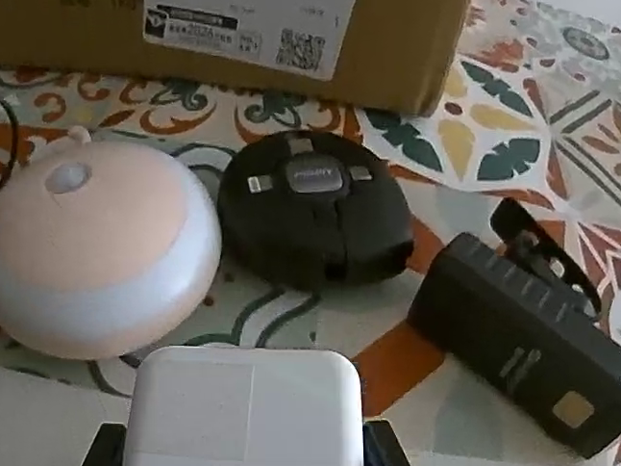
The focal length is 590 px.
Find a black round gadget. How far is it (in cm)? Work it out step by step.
Pixel: (311, 211)
Opposite edges: (221, 222), (404, 195)
Apparent size = sqrt((404 - 221)^2 + (222 - 195)^2) = 185 px
Actual size: about 5.4 cm
Distance from the camera = focal length * actual size / apparent size = 590 * 5.4 / 185 = 17.2 cm
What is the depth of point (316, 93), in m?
0.223
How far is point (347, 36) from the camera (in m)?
0.198
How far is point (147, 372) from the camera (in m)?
0.112
